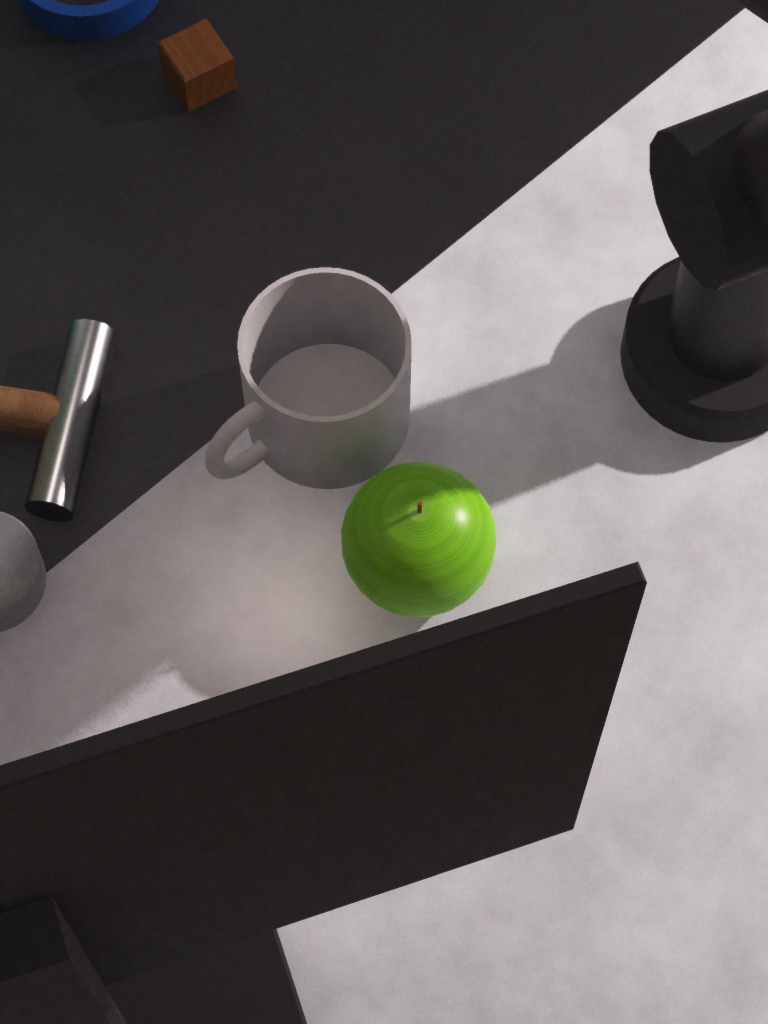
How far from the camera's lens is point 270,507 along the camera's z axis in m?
1.185

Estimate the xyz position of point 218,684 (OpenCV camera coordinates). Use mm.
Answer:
(-86, 90, 1145)

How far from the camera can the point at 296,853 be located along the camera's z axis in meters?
0.884

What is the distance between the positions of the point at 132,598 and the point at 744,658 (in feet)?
1.065

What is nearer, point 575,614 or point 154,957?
point 575,614

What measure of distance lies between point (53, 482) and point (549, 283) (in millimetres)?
302

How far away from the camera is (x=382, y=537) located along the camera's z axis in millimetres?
1103

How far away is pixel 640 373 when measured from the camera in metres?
1.182

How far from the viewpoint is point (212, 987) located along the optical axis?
1.073 meters

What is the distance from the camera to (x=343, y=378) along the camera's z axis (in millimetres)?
1211

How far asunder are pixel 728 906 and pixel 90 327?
458 mm

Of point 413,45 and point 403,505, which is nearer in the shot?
point 403,505

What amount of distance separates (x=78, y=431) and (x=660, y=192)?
337 millimetres

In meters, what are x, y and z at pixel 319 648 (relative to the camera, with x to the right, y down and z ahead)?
(-0.034, 0.072, 1.153)

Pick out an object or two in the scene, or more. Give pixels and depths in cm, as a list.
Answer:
- mug [322, 371]: 121.3 cm

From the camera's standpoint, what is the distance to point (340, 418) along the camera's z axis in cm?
111.3

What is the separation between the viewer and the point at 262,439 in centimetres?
116.8

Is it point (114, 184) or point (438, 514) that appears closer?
point (438, 514)
